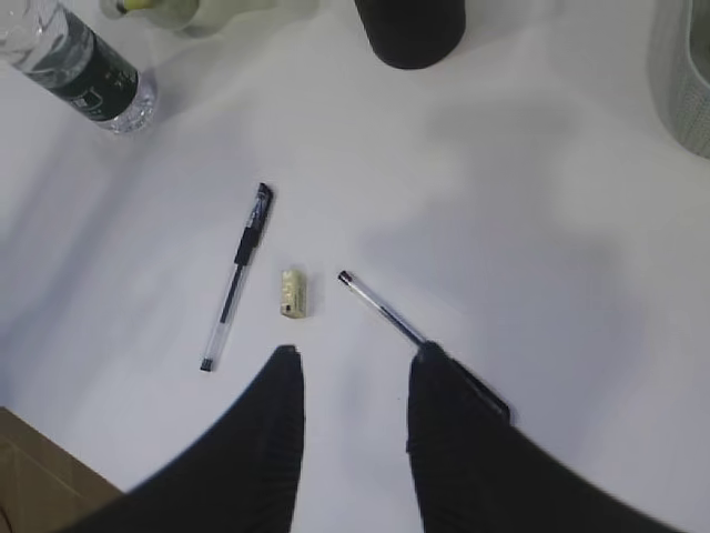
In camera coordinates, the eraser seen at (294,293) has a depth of three hundred ninety millimetres.
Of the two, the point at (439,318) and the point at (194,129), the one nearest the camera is the point at (439,318).
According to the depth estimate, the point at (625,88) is three hundred eighty-five millimetres from the camera.
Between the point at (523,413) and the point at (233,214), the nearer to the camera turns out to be the point at (523,413).
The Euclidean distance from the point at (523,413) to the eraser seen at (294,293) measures one hundred seventy-one millimetres.
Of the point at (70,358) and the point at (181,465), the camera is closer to the point at (181,465).
